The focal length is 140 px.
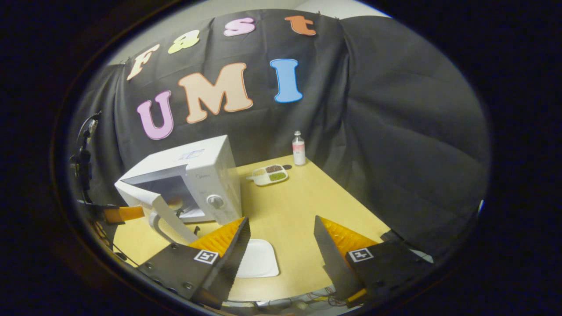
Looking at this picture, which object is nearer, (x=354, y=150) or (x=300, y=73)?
(x=300, y=73)

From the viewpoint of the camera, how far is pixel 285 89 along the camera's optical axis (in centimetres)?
66.8

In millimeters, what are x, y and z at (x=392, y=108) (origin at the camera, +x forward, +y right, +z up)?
(506, 586, 320)

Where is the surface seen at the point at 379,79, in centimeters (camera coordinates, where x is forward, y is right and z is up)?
(50.3, 55.7, 53.2)

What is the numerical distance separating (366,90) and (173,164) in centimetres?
100.5

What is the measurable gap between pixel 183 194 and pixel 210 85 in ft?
1.99

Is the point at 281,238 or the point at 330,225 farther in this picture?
the point at 281,238

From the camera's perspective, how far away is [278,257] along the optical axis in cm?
28.0

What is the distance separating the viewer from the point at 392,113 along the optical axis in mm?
519

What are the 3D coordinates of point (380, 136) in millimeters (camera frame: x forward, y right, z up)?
(637, 565, 162)

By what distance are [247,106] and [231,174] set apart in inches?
16.56

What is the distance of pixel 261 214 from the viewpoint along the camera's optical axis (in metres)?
0.45

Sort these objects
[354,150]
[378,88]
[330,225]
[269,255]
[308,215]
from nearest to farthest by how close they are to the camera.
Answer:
[330,225] < [269,255] < [308,215] < [378,88] < [354,150]

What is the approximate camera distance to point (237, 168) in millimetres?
792

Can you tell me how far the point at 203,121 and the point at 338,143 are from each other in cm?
84.6

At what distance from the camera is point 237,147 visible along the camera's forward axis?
2.437ft

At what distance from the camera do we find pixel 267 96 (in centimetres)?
66.5

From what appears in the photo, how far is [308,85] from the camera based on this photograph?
27.22 inches

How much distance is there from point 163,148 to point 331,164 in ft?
3.66

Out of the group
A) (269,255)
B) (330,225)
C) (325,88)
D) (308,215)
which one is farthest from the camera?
(325,88)

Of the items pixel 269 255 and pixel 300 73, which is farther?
pixel 300 73

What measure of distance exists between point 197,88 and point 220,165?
0.56m

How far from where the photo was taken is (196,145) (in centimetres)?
45.8
